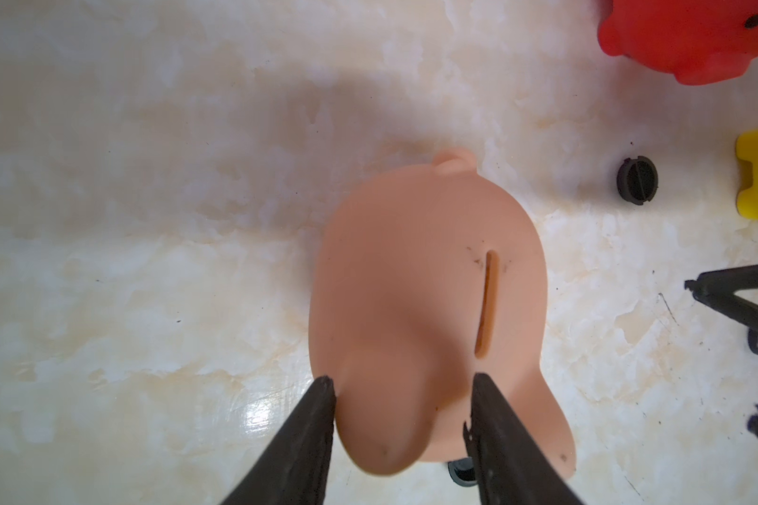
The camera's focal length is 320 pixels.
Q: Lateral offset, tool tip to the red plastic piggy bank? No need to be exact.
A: Right by 167 mm
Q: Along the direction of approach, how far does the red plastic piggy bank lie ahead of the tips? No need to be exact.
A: 139 mm
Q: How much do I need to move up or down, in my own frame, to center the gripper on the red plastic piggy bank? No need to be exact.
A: Up by 106 mm
